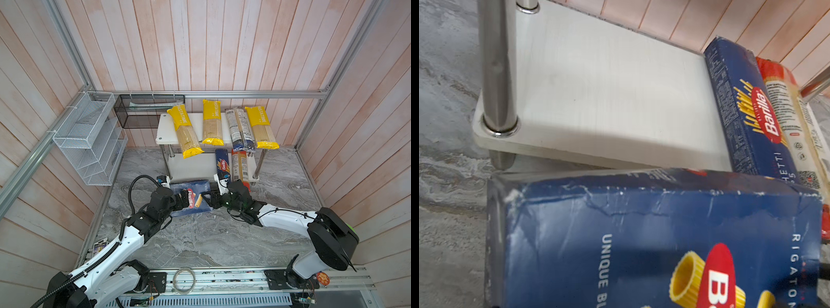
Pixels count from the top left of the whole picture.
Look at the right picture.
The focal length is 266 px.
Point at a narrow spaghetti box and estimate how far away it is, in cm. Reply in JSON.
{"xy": [741, 115], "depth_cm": 32.3}
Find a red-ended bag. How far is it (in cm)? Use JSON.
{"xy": [799, 136], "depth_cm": 36.2}
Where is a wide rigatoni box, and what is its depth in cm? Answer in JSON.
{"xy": [635, 230], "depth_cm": 10.3}
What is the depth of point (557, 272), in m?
0.086
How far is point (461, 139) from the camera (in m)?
0.277
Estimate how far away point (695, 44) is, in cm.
57.1
